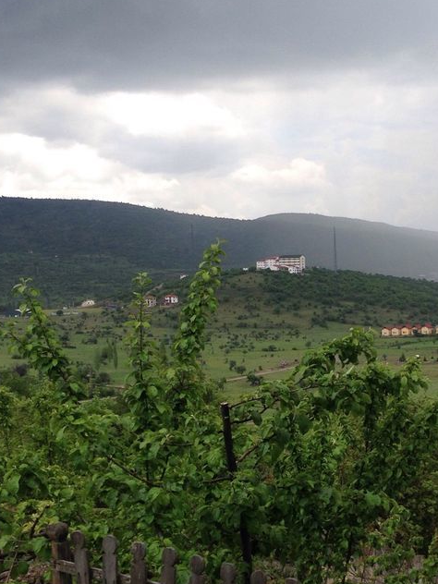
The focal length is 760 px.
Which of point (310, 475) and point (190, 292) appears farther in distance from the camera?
point (190, 292)

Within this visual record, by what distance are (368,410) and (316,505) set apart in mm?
1137

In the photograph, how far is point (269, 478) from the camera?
22.3ft

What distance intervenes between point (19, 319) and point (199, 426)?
4.11 m

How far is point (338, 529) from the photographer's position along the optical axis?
6.83m

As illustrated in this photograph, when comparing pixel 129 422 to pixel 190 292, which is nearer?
pixel 129 422

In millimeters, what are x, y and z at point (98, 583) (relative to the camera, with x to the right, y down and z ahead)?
(-1094, 2639, 6796)

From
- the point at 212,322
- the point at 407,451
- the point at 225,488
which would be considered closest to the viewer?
the point at 225,488

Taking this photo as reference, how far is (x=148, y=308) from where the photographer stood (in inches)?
329

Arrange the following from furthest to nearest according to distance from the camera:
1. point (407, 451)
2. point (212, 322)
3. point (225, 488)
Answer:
point (212, 322) > point (407, 451) > point (225, 488)

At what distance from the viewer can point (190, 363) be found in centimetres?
825

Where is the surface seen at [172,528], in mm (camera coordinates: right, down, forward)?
(-424, 2127, 6758)

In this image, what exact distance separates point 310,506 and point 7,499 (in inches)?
112

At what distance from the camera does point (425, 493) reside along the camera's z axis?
94.9 ft

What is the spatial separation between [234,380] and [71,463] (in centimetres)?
5909

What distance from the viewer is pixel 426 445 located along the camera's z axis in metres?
7.56

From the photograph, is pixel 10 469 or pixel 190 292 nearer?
pixel 10 469

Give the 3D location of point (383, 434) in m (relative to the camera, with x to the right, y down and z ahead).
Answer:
(1.65, 1.43, 7.46)

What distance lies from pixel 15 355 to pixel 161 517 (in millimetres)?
2779

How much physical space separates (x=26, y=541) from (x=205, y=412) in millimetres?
2106

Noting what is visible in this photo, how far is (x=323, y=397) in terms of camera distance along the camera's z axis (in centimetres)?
642

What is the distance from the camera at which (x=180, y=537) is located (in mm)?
6797

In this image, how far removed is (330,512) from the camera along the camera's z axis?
6701 mm
